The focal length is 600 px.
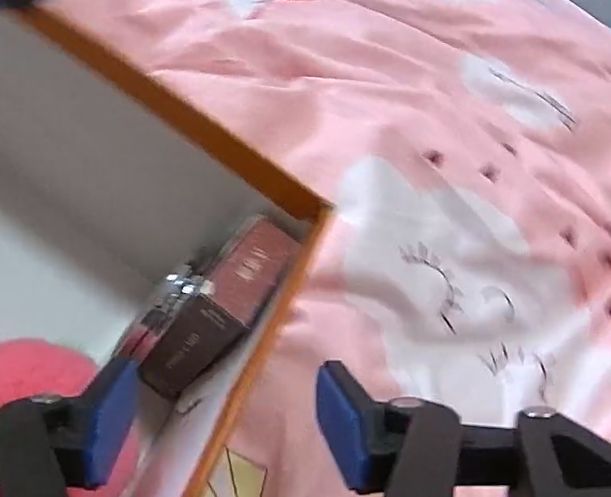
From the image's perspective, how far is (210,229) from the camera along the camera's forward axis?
0.291m

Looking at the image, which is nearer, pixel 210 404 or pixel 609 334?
pixel 210 404

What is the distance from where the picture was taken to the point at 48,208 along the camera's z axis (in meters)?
0.316

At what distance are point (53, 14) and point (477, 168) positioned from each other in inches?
11.97

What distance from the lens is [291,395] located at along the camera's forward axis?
287 millimetres

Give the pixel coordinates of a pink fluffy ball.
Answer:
(13, 389)

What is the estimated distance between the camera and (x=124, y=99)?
10.30 inches

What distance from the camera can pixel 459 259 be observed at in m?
0.392

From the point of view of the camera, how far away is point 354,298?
0.341m

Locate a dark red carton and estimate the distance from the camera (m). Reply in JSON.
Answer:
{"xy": [231, 300], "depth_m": 0.241}

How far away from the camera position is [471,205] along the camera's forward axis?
40.6 cm

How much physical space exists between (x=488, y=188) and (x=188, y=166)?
0.232 m

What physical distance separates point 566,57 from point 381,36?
268 mm

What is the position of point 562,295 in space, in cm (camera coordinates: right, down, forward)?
(17.9, 3.3, 39.5)

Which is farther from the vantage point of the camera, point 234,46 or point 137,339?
point 234,46

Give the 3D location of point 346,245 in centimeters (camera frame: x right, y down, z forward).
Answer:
(2.4, -0.2, 35.2)

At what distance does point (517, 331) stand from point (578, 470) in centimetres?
31.6

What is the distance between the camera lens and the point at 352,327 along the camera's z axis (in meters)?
0.325

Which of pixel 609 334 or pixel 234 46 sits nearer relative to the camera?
pixel 609 334
